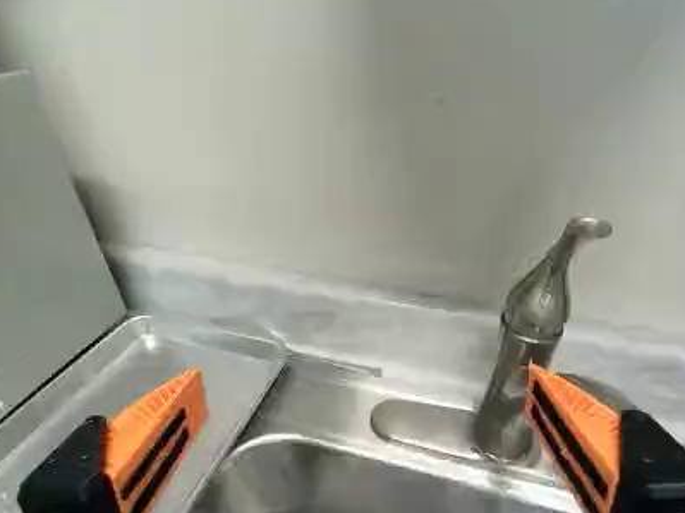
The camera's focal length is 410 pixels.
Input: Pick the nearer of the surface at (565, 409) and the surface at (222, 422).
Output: the surface at (565, 409)
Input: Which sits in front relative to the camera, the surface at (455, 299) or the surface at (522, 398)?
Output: the surface at (522, 398)
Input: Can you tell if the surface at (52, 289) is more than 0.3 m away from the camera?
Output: yes
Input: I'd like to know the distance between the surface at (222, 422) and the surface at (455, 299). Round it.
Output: 0.29 m
